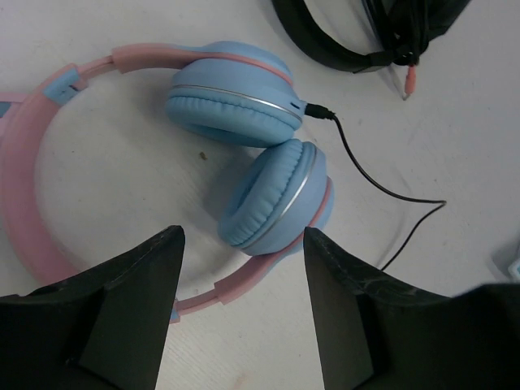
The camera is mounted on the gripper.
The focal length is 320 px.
**Question:** how far left or right do the fingers have to go to be in line with the pink headband
Reply in plain English.
**Answer:** 5.2 in left, roughly.

**Question:** find the forward offset of the pink headband from the fingertips along the gripper's pointing direction
Reply in plain English.
**Answer:** Roughly 2.9 in ahead of the tips.

**Question:** Give the depth of the headphones seen at (231, 95) relative to the camera. Reply in plain English.
**Answer:** I'd say 6.9 in.

**Question:** Looking at the image, how far left or right of the fingertips is the headphones seen at (231, 95)? Reply in plain English.
**Answer:** Looks like 0.3 in left.

